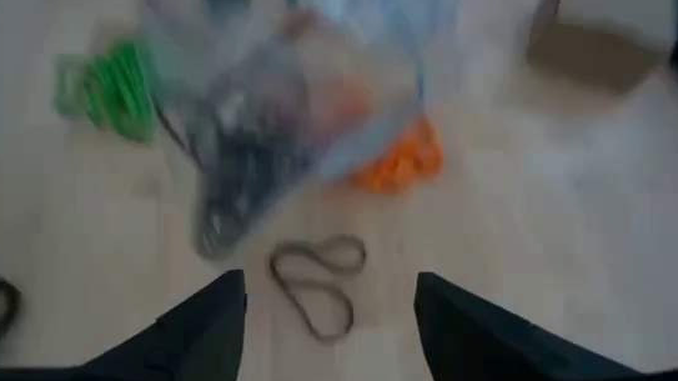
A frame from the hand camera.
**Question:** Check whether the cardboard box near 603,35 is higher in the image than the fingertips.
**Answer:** yes

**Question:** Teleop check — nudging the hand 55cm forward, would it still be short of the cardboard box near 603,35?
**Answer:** no

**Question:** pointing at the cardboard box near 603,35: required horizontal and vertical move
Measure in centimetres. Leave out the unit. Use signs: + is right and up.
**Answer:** [+27.9, +8.5]

